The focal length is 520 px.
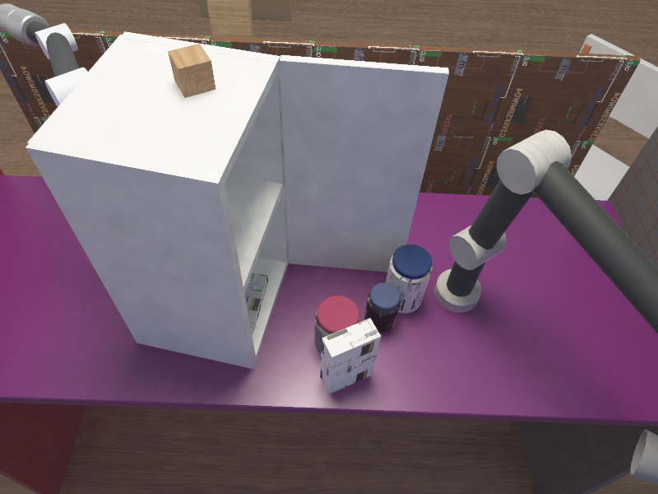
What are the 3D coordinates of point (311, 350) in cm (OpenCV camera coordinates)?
(-3.6, 21.0, 105.3)

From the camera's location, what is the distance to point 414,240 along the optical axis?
123.5cm

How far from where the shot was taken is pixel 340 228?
1064 mm

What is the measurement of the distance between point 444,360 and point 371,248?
0.901 feet

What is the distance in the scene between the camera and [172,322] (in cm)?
93.6

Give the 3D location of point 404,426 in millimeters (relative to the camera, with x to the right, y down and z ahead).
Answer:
(270, 642, 1858)

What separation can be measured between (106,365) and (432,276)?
2.327 feet

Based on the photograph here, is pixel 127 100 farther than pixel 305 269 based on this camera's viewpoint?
No

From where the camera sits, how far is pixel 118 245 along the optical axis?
2.521 feet

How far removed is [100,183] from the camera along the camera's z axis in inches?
25.92

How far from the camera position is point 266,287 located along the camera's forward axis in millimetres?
1118

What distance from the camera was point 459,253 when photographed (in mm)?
995

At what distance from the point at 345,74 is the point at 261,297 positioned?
512mm

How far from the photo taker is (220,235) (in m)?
0.69

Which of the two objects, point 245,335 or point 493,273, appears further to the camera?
point 493,273

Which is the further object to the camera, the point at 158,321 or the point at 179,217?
the point at 158,321

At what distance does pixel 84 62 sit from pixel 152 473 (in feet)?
4.24

